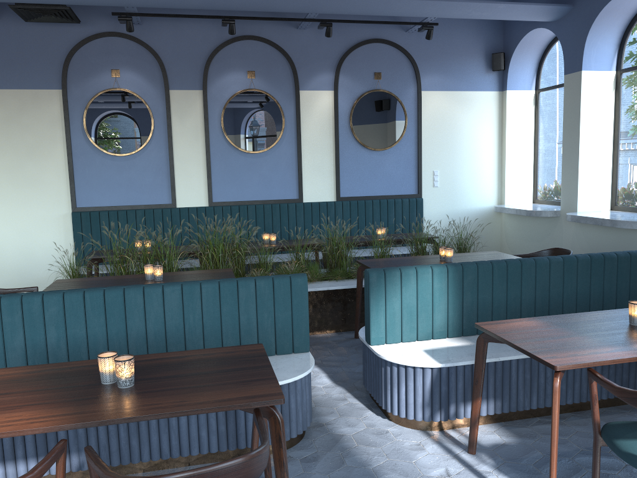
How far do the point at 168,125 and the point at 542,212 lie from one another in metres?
4.96

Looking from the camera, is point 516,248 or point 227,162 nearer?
point 227,162

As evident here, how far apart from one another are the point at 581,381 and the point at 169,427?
2550 mm

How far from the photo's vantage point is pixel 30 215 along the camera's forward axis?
697 centimetres

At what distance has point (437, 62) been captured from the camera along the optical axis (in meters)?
7.94

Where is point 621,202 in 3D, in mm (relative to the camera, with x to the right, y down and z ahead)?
(3686, -442, 6705)

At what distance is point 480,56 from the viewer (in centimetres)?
807

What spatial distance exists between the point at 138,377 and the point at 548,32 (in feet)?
24.2

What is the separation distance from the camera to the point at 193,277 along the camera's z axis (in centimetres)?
453

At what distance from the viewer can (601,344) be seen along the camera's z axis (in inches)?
102

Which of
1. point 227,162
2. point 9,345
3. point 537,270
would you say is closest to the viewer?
point 9,345

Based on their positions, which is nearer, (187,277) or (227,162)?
(187,277)

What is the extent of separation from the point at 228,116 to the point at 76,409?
5794 millimetres

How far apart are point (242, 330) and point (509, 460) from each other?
169cm

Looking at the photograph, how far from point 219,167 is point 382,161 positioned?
7.58ft

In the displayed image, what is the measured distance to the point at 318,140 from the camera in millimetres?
7685

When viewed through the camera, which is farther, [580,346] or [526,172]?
[526,172]

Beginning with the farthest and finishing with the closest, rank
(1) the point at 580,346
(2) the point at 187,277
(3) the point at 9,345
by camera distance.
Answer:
(2) the point at 187,277 > (3) the point at 9,345 > (1) the point at 580,346

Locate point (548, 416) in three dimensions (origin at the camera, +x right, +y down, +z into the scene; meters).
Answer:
(1.47, 1.14, 3.53)

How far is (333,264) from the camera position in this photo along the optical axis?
5797mm

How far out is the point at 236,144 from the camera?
743 cm

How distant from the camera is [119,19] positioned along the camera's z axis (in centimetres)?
640

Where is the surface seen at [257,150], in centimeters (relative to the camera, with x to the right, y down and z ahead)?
(-82, -120, 750)
